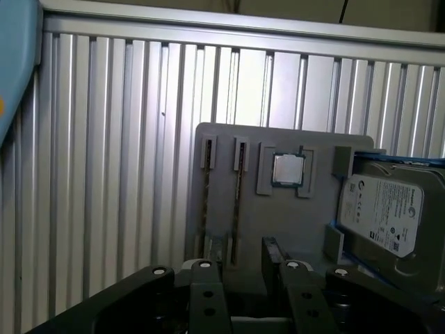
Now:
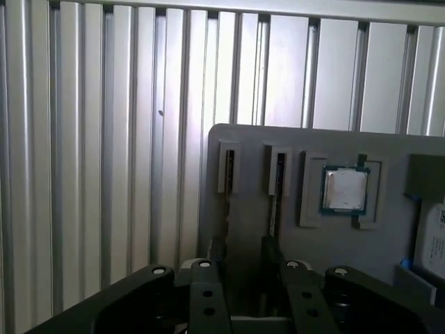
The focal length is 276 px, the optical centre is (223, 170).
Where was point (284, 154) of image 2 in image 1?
[244, 143]
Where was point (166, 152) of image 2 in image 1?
[166, 141]
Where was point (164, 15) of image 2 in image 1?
[167, 47]
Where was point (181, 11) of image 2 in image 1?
[179, 45]
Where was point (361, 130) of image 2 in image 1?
[302, 129]
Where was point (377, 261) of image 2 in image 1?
[312, 221]
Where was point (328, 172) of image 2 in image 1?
[276, 157]
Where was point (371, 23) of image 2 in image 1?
[309, 56]
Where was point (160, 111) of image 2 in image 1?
[162, 113]
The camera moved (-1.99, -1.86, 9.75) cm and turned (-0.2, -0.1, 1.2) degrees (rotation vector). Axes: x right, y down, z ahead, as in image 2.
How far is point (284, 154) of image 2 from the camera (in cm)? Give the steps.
In image 1: (244, 143)
Lens distortion: small
Without the rotation = (244, 143) rotated by (0.2, 0.1, -1.2) degrees = (244, 142)
Parallax in x = 244 − 284 = -40 px
Pixels from centre = 244 − 223 = 21 px
Depth = (focal length × move right − pixels from centre × move ahead) ÷ parallax = (276 × (-1.99) − 21 × 9.75) ÷ (-40) = (-549.24 − 204.75) ÷ (-40) = -753.99 ÷ (-40) = 18.8 cm
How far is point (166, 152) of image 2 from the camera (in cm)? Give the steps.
In image 1: (166, 141)
Lens distortion: small
Without the rotation = (166, 141) rotated by (0.2, 0.1, -1.2) degrees = (166, 141)
Parallax in y = 141 − 152 = -11 px
Pixels from centre = 141 − 170 = -29 px
Depth = (focal length × move down − pixels from centre × move ahead) ÷ parallax = (276 × (-1.86) − (-29) × 9.75) ÷ (-11) = (-513.36 − (-282.75)) ÷ (-11) = -230.61 ÷ (-11) = 21.0 cm
